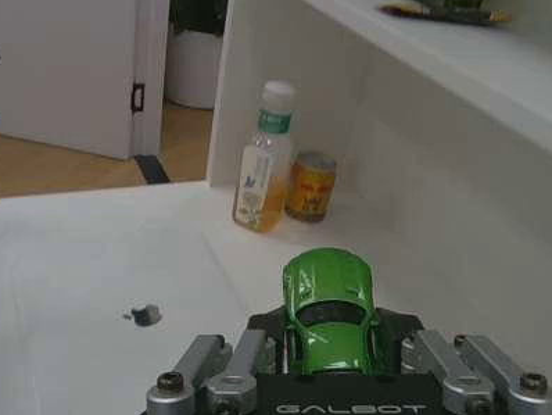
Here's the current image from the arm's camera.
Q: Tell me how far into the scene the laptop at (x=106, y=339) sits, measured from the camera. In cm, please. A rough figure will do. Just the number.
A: 54
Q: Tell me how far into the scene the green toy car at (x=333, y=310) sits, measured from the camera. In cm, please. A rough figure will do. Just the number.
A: 20
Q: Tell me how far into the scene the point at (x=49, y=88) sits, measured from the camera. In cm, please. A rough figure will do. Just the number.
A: 208
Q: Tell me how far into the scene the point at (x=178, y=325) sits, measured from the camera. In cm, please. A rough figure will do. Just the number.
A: 57
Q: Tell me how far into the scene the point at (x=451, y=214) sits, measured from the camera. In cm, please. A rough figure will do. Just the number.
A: 70
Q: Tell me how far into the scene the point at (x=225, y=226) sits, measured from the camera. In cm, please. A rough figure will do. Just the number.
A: 75
